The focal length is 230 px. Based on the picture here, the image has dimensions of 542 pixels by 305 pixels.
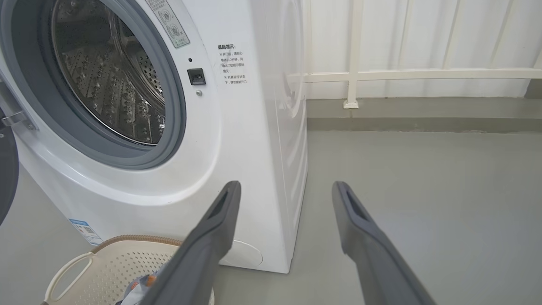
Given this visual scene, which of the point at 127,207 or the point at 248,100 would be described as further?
the point at 127,207

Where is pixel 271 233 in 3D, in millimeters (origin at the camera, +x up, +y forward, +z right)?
(-147, 426, 2)

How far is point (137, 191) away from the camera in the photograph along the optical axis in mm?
478

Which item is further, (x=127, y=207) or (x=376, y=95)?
(x=376, y=95)

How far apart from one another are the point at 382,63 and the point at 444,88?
33.6 centimetres

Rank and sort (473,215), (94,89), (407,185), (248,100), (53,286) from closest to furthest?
(248,100), (53,286), (94,89), (473,215), (407,185)

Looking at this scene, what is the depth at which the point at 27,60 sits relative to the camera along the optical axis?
37.5 cm

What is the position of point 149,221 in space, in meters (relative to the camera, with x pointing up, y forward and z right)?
(-0.144, 0.498, -0.255)

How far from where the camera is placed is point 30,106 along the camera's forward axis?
1.356 ft

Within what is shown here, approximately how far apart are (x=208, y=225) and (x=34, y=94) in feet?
1.686

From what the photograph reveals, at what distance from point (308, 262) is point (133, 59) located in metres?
0.636

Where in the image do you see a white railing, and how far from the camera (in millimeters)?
(425, 73), 932 millimeters

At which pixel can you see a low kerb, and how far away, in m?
[425,118], 0.948 m

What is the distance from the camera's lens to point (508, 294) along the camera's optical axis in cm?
41.5

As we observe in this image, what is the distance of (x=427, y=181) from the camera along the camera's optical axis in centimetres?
71.4

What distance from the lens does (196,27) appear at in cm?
26.0

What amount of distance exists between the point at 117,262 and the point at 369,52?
3.706ft

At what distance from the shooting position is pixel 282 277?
0.515 meters

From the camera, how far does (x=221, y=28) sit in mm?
252
